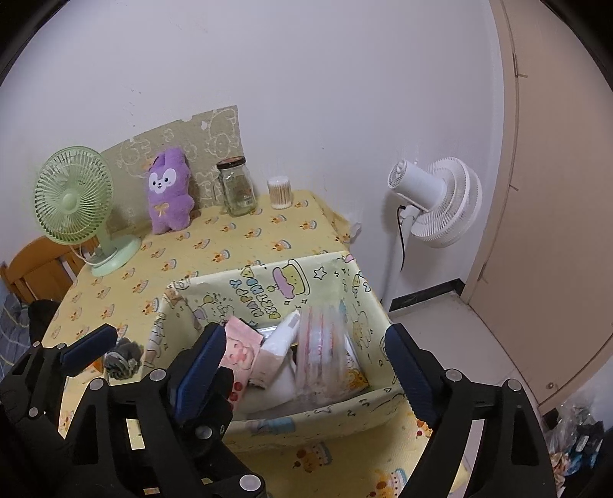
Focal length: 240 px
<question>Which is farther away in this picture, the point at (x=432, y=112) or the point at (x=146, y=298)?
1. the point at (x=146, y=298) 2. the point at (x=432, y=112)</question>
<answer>2. the point at (x=432, y=112)</answer>
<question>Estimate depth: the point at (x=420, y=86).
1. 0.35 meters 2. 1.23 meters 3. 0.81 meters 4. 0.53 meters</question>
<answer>4. 0.53 meters</answer>
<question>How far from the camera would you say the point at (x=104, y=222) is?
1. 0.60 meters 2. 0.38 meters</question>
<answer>2. 0.38 meters</answer>
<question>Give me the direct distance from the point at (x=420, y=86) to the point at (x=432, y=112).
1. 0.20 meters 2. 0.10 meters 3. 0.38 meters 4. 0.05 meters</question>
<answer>2. 0.10 meters</answer>
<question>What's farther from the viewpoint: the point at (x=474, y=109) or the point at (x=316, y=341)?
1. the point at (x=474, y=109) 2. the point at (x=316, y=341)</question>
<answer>1. the point at (x=474, y=109)</answer>
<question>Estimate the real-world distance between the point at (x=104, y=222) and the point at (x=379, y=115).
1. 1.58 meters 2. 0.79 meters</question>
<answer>2. 0.79 meters</answer>
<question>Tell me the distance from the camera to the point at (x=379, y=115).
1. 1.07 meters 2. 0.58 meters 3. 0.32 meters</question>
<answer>2. 0.58 meters</answer>
